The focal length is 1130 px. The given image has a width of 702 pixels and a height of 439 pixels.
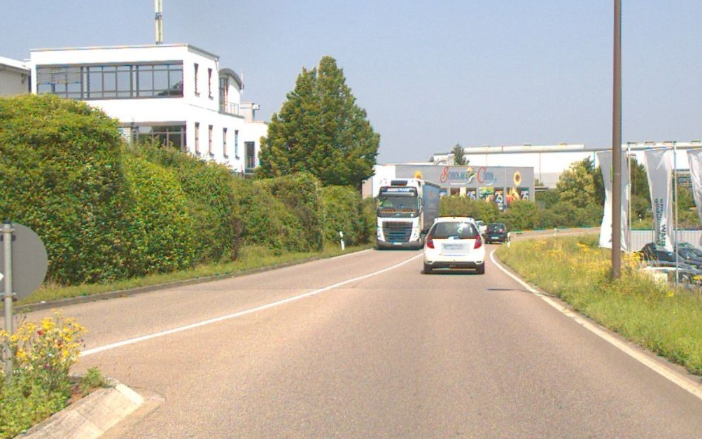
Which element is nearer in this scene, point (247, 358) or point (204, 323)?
point (247, 358)

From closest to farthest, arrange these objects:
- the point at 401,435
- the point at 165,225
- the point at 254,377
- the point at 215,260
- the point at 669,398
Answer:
1. the point at 401,435
2. the point at 669,398
3. the point at 254,377
4. the point at 165,225
5. the point at 215,260

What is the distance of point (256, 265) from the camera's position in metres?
36.2

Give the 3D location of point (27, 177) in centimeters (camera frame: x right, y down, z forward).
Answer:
(-653, -81, 2317)

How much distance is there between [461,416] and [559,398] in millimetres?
1419

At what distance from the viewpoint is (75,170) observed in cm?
2397

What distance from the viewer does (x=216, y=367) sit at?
1122 centimetres

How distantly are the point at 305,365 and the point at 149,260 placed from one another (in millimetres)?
18344

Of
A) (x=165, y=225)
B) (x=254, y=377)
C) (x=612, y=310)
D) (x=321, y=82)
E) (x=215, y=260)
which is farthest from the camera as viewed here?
(x=321, y=82)

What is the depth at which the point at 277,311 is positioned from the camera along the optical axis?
18.8 m

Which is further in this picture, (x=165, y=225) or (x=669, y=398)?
(x=165, y=225)

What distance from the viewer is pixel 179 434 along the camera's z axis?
7.80 m

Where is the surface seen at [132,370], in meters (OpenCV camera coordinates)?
(-2.11, 1.40, 11.10)

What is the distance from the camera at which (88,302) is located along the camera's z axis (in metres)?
22.6

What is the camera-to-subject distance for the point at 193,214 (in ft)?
110

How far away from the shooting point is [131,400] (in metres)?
8.91

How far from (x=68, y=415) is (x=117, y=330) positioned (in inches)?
331

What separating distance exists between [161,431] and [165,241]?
21.9 m

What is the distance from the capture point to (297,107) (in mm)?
68169

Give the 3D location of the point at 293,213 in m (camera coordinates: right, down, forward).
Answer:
(-2.45, -0.24, 48.36)

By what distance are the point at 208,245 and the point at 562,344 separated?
21.7 metres

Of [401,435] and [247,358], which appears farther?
[247,358]

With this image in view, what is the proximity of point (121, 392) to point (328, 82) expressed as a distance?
5966 centimetres
